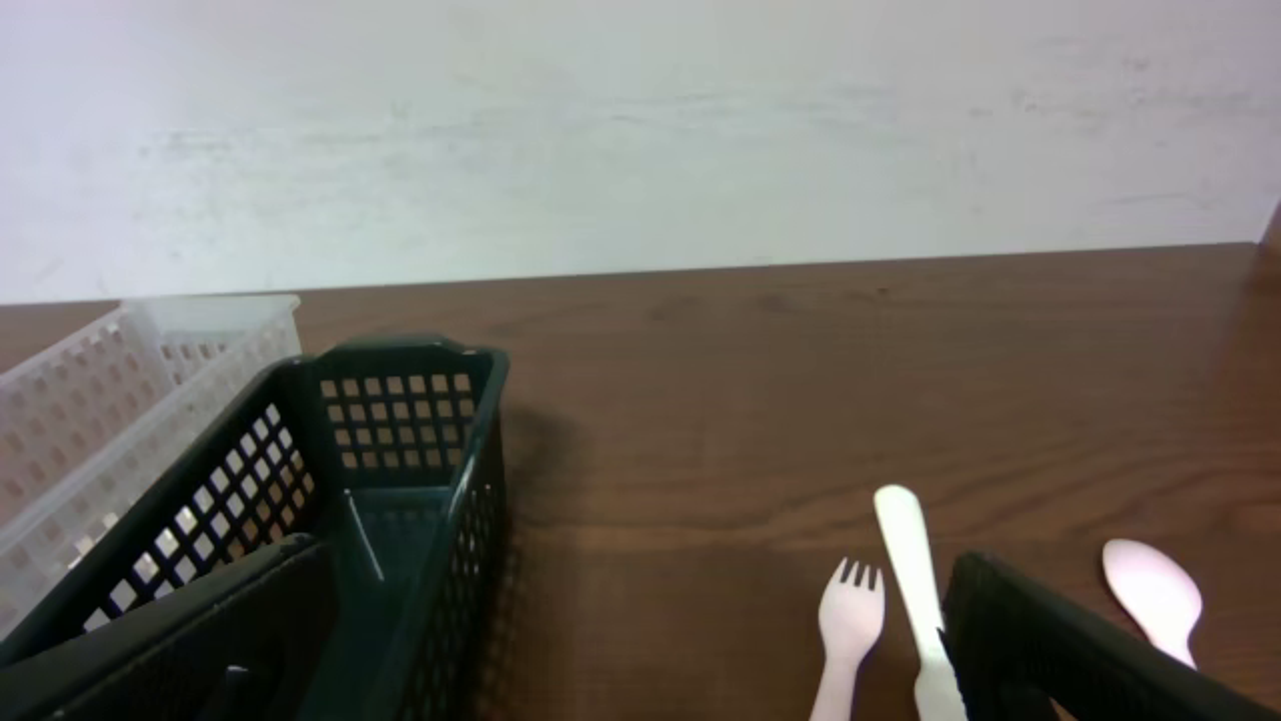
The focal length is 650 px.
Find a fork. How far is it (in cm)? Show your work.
Position in the image: (851, 607)
Opposite edges: (823, 639), (873, 643)
Size in pixels = sqrt((873 - 823)^2 + (643 - 639)^2) = 50 px
Real size ≈ 2.0 cm
Distance = focal length * real size / size in pixels = 650 * 2.0 / 50 = 26.0 cm
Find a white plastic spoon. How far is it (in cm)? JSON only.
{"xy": [1153, 587], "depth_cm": 27.9}
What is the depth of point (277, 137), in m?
0.547
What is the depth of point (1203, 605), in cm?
27.4
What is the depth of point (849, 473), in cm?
36.0
